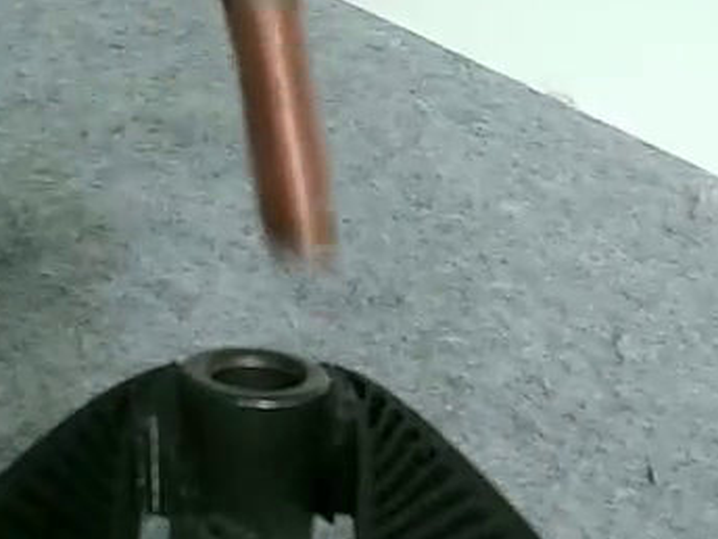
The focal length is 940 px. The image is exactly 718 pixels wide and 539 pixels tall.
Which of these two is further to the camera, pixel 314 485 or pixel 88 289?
pixel 88 289

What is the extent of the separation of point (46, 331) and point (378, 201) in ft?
0.489

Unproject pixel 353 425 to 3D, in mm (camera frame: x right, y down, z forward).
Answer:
(-1, 19, 116)

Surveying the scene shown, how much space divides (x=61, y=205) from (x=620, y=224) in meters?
0.230

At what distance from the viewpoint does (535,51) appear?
0.486 metres

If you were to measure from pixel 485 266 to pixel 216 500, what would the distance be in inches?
10.09

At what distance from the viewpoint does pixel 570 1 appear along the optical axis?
0.465m

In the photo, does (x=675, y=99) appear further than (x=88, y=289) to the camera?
Yes

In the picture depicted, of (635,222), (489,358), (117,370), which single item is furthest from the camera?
(635,222)

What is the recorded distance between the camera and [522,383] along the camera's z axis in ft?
1.032

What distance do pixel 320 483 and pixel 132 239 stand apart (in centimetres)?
22.1

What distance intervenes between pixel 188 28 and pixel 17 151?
0.471 feet

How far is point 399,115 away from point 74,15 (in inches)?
6.57

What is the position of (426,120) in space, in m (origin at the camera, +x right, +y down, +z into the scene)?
(0.032, -0.070, 0.443)

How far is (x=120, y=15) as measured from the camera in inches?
17.99

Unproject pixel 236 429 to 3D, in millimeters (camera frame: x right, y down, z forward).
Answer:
(-14, 19, 111)

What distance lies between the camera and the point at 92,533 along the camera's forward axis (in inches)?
3.71

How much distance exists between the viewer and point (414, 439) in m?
0.113

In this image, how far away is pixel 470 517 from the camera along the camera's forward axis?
0.324ft

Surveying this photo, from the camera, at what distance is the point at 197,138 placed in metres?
0.384

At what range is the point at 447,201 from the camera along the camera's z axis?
0.391 meters

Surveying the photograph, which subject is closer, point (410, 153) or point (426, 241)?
point (426, 241)

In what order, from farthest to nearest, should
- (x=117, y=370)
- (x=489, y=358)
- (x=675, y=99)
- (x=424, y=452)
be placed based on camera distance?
(x=675, y=99) > (x=489, y=358) > (x=117, y=370) > (x=424, y=452)
